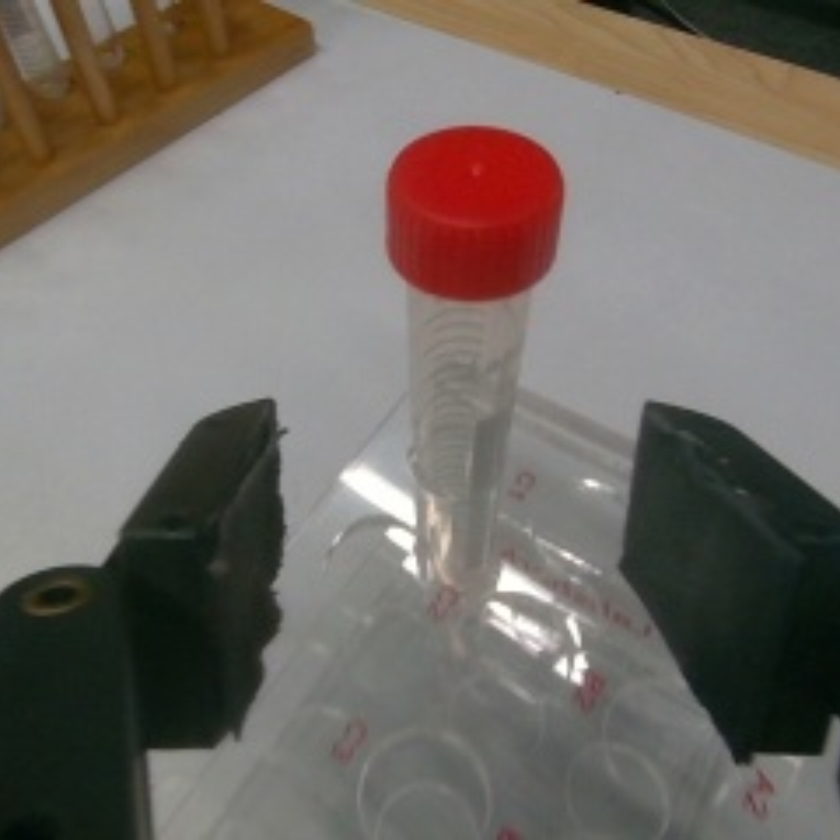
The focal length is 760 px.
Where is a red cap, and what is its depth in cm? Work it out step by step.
Position in the image: (477, 187)
Opposite edges: (476, 127), (476, 299)
Apparent size = 299 - 127 = 172 px
Actual size: about 2.1 cm
Distance from the camera = focal length * actual size / apparent size = 760 * 2.1 / 172 = 9.3 cm
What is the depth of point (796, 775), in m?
0.16
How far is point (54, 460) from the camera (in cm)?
22.3
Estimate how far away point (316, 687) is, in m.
0.18
